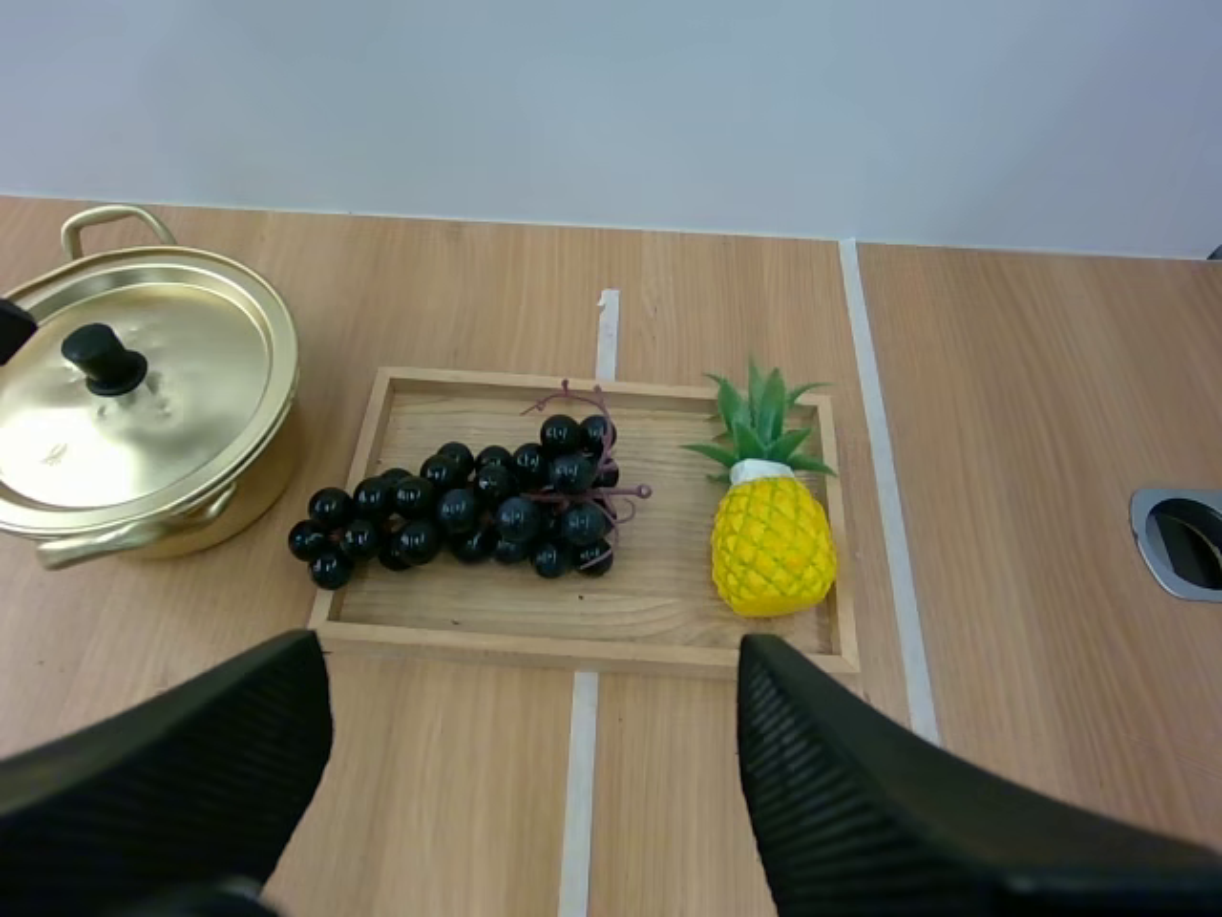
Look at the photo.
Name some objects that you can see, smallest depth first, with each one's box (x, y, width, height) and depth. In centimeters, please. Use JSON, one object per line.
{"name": "yellow toy pineapple", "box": [685, 361, 151, 256], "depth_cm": 33.1}
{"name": "gold metal pot", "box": [0, 204, 300, 365], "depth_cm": 35.1}
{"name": "wooden tray", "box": [311, 369, 548, 311], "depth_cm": 37.5}

